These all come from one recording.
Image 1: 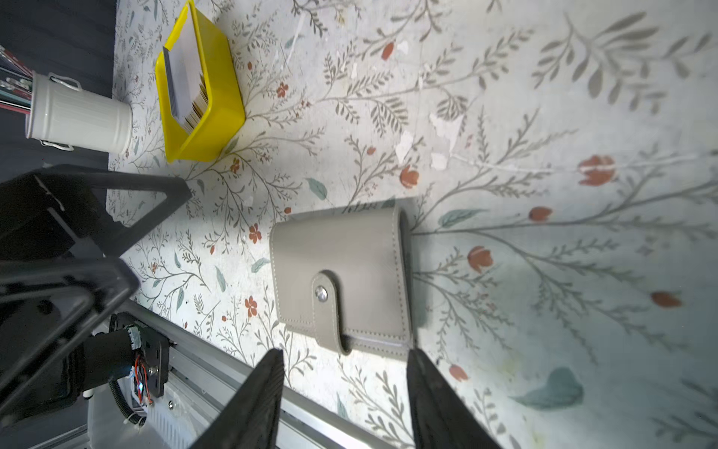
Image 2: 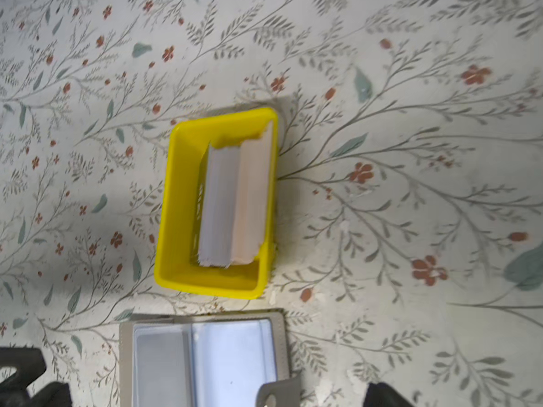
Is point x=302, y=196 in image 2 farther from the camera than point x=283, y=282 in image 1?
yes
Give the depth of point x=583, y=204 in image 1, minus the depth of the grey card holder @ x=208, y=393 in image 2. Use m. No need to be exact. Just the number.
-0.13
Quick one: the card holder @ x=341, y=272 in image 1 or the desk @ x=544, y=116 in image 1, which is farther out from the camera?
card holder
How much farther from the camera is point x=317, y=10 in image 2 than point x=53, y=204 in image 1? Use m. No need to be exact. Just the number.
0.13
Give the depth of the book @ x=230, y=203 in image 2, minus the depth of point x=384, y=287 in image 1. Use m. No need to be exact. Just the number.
0.08
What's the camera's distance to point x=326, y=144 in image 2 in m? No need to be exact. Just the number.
0.26
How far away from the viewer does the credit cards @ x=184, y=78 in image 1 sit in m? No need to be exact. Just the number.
0.24
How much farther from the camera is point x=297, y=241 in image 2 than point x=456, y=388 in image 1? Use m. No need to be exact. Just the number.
0.12
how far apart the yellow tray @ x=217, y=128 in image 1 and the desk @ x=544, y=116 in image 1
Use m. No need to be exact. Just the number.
0.25
